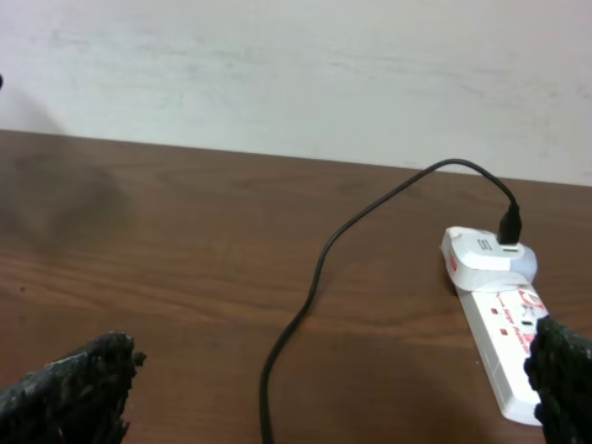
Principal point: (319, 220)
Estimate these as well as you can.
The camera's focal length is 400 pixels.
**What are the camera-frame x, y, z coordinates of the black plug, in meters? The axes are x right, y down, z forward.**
(0.176, 0.017, 0.371)

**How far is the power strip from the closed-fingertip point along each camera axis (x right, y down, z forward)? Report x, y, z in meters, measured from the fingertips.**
(0.146, 0.007, 0.243)

